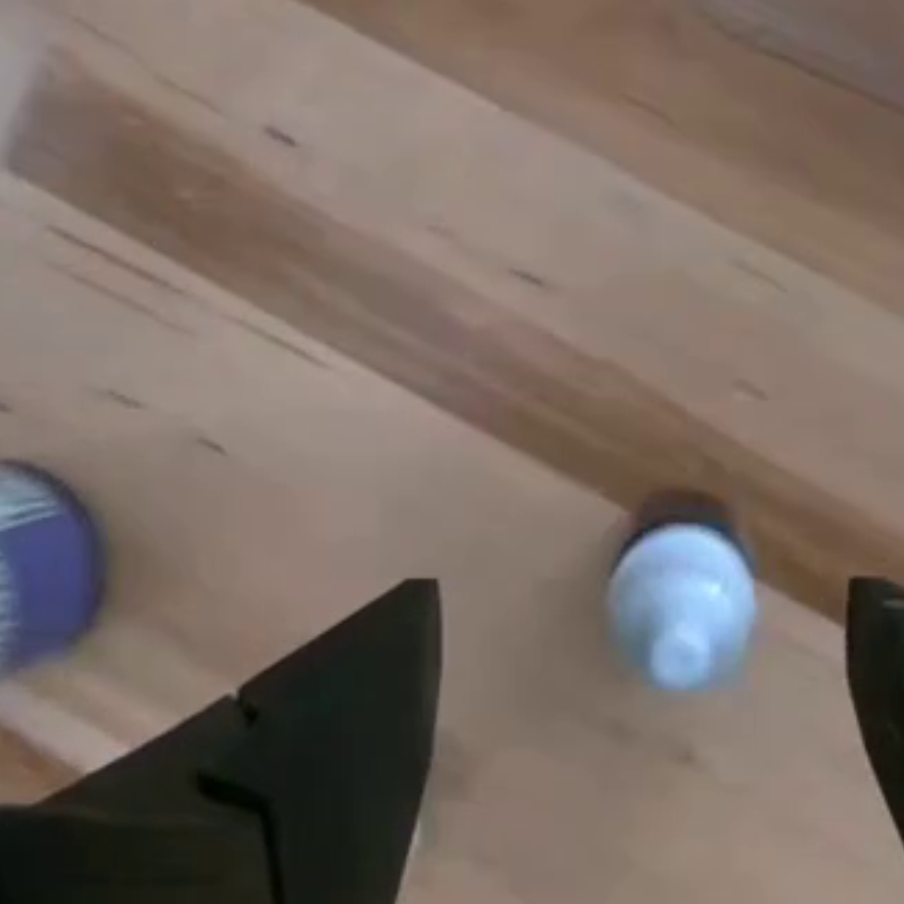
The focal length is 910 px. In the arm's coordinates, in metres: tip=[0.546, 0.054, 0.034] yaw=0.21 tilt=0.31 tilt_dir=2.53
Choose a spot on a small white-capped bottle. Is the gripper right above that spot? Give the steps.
Small white-capped bottle: at (680, 582)
Spot straight below the gripper: (654, 612)
Error right in the image ≈ 0.003 m
Error up in the image ≈ 0.006 m
Image right, in the arm's axes = (cos(yaw), sin(yaw)) = (cos(0.21), sin(0.21)) = (0.978, 0.208)
Image up, in the arm's axes = (-sin(yaw), cos(yaw)) = (-0.208, 0.978)
Move = error right × image right + error up × image up = 0.003 × (0.978, 0.208) + 0.006 × (-0.208, 0.978) = (0.002, 0.006) m
Target = tip + move = (0.546, 0.054) + (0.002, 0.006) = (0.548, 0.060) m
Distance to move = √(0.002² + 0.006²) = 0.006 m
Lined up (within 0.02 m)? 0.006 < 0.02, so yes
